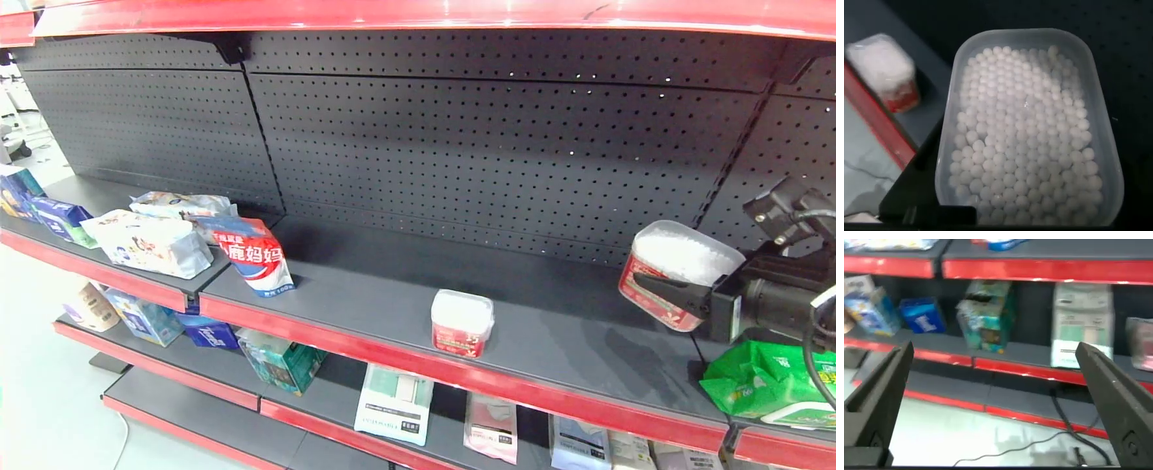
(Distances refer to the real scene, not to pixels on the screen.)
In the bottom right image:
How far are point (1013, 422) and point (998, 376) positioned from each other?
25.2 centimetres

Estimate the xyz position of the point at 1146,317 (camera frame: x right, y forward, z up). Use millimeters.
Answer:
(516, 781, 129)

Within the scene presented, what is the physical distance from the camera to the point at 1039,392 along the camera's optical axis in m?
1.05

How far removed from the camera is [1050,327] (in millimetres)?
811

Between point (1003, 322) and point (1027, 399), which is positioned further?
point (1027, 399)

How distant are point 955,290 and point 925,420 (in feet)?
2.44

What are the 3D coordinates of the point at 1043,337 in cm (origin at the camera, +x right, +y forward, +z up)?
(16.5, 80.0, 6.3)

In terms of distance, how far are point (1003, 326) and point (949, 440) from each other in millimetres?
715

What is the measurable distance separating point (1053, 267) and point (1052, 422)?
0.78m

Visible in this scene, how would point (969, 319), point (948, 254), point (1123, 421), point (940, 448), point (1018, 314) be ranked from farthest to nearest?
point (940, 448) → point (1018, 314) → point (969, 319) → point (948, 254) → point (1123, 421)

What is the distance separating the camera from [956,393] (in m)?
1.07

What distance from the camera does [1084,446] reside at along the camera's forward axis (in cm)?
103.2

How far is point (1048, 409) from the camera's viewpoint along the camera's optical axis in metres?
1.01

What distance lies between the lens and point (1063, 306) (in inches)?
28.22

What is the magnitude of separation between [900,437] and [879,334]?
0.59 m

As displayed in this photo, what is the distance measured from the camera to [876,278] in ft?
2.56

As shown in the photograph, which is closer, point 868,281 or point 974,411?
point 868,281

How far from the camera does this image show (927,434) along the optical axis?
3.610 ft

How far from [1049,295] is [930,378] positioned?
0.73 metres

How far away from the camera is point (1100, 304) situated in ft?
2.34

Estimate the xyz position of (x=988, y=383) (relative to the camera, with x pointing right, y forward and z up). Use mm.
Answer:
(-51, 1087, -148)

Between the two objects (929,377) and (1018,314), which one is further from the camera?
(929,377)

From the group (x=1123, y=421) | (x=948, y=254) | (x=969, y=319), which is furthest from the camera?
(x=969, y=319)
